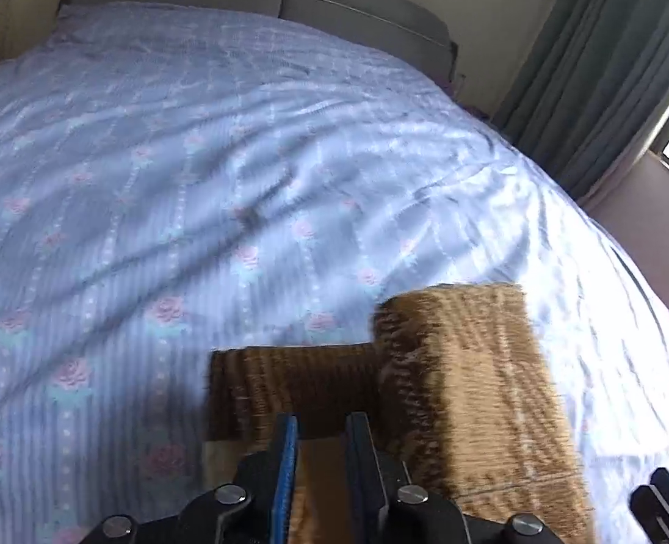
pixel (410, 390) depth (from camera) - 14.2 cm
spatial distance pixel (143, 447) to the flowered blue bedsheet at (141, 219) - 18.0 cm
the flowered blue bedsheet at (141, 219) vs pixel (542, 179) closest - the flowered blue bedsheet at (141, 219)
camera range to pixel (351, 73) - 103.3 cm
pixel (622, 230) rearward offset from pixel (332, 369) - 130.9 cm
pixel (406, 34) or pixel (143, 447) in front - pixel (143, 447)
